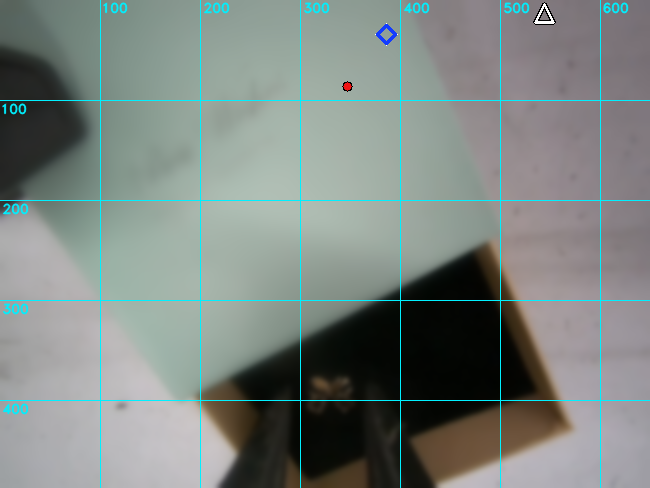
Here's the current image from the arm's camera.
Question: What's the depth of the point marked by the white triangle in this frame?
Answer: 8.1 cm.

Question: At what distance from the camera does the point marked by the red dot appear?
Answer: 6.4 cm.

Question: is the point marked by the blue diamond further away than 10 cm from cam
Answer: No.

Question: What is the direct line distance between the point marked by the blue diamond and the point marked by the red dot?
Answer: 1.3 cm.

